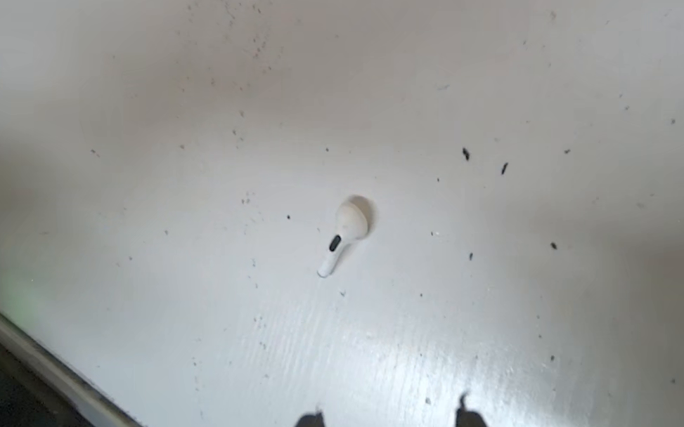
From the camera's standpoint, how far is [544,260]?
16.4 cm

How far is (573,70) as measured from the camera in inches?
6.37

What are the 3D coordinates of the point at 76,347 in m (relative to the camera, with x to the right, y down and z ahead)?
(-0.153, 0.072, 0.303)

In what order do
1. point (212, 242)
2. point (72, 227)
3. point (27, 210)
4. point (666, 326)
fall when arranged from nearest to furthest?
point (666, 326) < point (212, 242) < point (72, 227) < point (27, 210)

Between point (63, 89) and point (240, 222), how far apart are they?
18.4cm

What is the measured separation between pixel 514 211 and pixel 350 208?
6.7 cm

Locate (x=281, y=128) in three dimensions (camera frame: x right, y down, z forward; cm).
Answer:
(-2.8, -4.0, 23.2)

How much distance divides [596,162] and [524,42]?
0.05m

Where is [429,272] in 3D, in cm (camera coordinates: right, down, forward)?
(3.6, 2.1, 18.7)

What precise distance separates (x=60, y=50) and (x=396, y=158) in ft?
0.90

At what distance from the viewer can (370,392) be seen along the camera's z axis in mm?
198

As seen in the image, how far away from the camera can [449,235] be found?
0.602 ft

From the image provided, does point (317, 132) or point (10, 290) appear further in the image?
point (10, 290)

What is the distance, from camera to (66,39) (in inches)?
13.29

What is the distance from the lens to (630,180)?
0.494ft

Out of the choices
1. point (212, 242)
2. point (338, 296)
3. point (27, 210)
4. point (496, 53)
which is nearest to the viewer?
point (496, 53)

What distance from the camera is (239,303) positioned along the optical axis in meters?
0.24

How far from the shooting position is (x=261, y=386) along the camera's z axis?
22.8 cm

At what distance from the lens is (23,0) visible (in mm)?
372

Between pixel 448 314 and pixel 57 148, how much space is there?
0.925ft

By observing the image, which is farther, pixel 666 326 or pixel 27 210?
pixel 27 210

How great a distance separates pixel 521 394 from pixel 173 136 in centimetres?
21.4

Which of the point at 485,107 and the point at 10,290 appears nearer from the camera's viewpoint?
the point at 485,107
